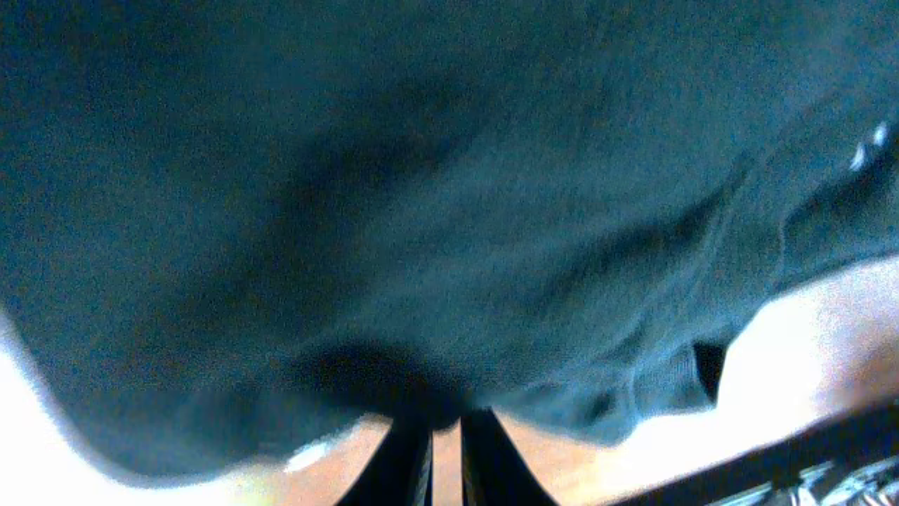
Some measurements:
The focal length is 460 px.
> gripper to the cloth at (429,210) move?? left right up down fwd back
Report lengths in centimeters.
left by 0.4 centimeters, up by 3.5 centimeters, forward by 2.9 centimeters
